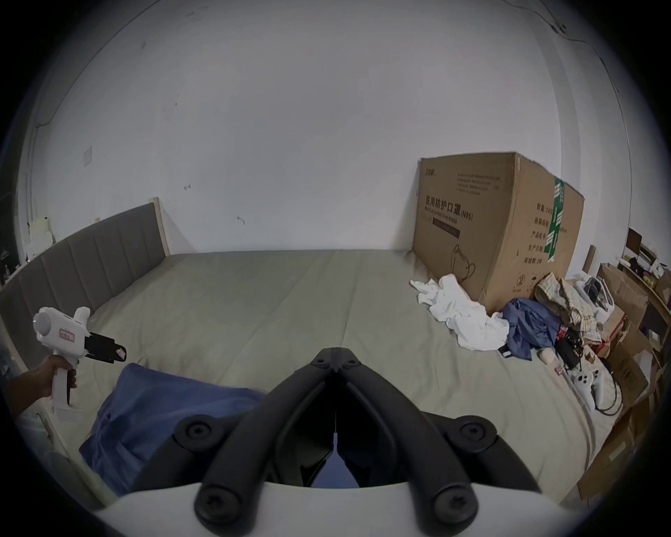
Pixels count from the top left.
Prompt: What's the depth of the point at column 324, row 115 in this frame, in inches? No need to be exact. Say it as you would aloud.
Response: Thirty inches.

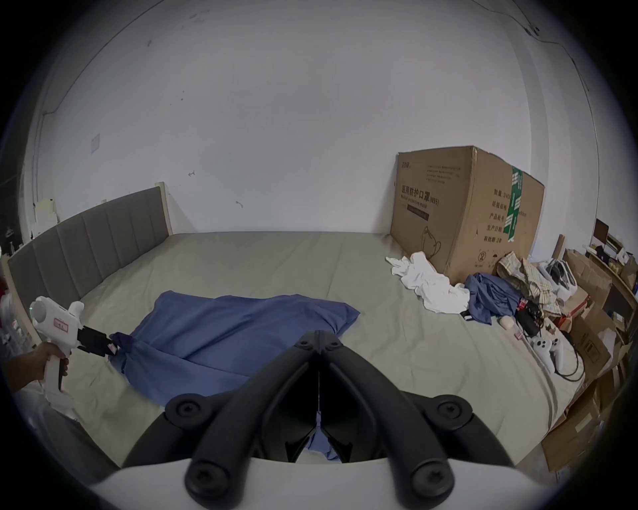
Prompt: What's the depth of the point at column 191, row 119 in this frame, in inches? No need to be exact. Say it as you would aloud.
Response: Thirty-one inches.

